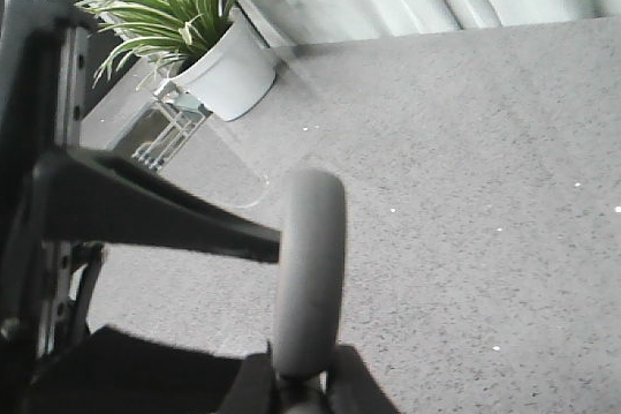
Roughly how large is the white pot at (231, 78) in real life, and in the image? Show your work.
Actual size ≈ 14.3 cm
Edge pixels: (203, 102), (259, 47)
Size in the image = √((259 - 203)² + (102 - 47)²) = 78 px
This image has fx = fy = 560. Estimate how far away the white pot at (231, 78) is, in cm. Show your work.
Depth = focal length · actual size / size in the image = 560 · 14.3 / 78 = 102.7 cm
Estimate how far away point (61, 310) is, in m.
0.18
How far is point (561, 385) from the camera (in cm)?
35.3
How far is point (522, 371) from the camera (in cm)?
37.5
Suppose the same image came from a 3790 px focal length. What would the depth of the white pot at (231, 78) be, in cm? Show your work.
Depth = focal length · actual size / size in the image = 3790 · 14.3 / 78 = 694.8 cm
